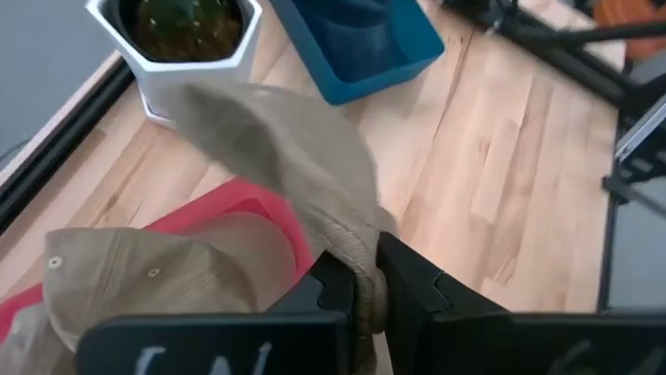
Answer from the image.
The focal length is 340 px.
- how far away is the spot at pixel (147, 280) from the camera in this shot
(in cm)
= 26.6
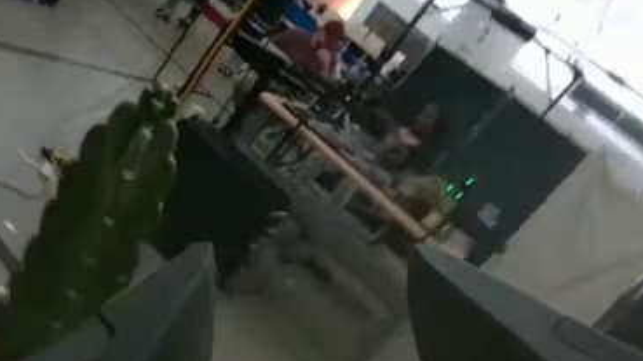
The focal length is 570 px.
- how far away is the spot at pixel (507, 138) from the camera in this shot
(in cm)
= 382.1
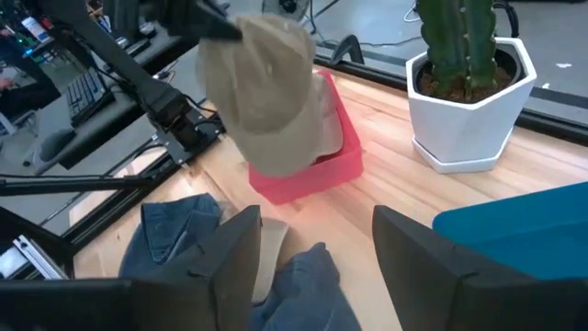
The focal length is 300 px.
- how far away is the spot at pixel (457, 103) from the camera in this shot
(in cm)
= 33.2
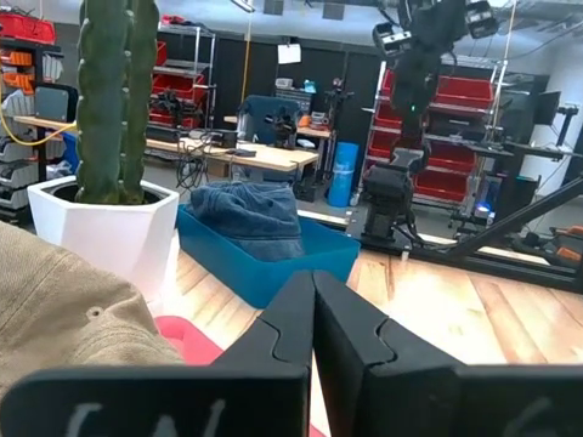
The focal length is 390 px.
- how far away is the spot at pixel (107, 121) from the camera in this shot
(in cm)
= 35.3
